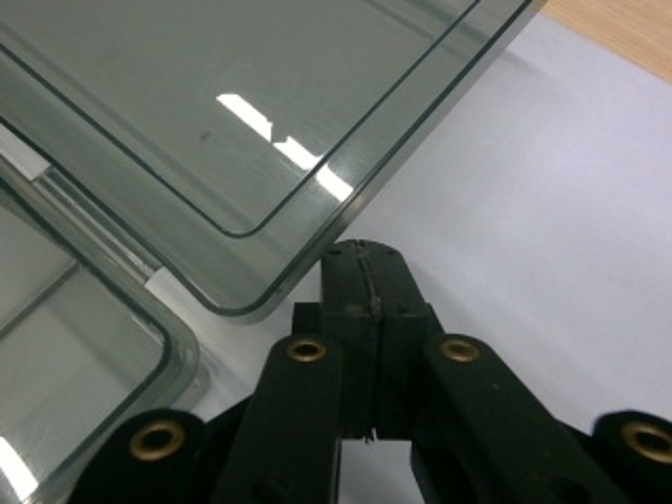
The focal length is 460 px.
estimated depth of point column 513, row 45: 0.150 m
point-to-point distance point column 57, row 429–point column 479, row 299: 0.104 m
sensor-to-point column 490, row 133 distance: 0.136 m
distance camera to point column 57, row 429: 0.099 m
